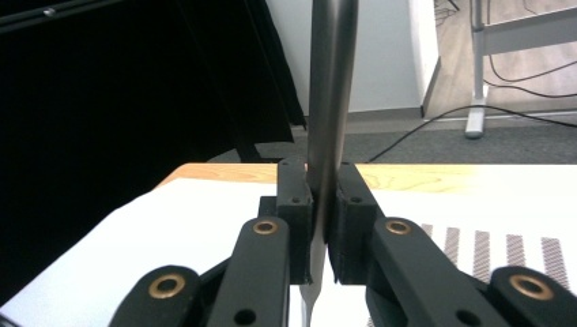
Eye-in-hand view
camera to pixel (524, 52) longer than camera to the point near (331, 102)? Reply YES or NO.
YES.

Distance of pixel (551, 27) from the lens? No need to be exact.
133 centimetres.

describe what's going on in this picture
a black gripper is holding a long, shiny metal object upright between its two jaws, over a table with a white covering and a wooden edge. there's a striped pattern on the right side of the table and a big black area on the left. in the background you can see the floor, some dark cables and a light-coloured metal leg.

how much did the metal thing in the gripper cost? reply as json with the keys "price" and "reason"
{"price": null, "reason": "can't tell the price from a photo"}

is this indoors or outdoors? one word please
indoors

